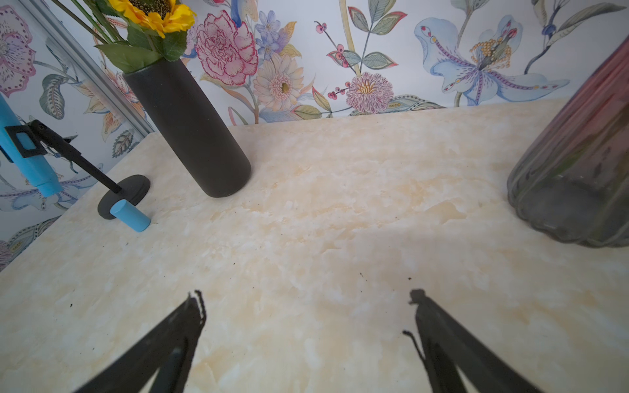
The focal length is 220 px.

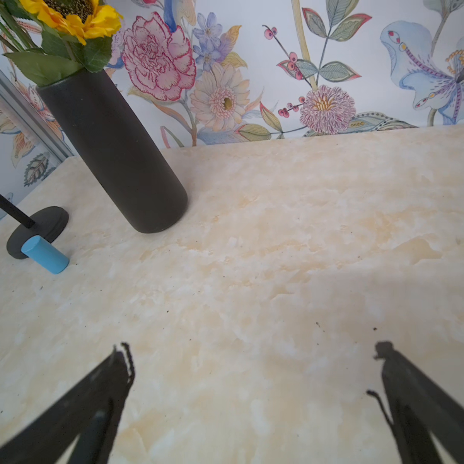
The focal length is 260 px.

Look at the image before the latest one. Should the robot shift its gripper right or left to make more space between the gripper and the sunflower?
right
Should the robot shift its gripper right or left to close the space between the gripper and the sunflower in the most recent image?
left
